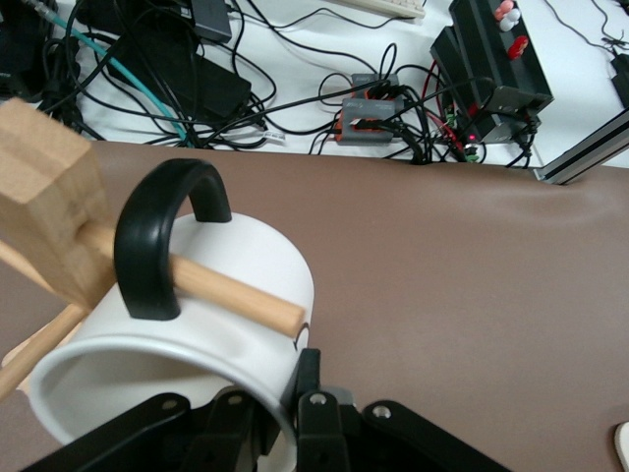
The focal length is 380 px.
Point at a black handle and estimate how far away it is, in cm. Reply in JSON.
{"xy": [149, 211], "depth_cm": 10.7}
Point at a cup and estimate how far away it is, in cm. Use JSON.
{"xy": [151, 366], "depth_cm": 17.7}
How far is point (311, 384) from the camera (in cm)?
13.1
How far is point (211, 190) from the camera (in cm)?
14.6
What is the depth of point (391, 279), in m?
0.523
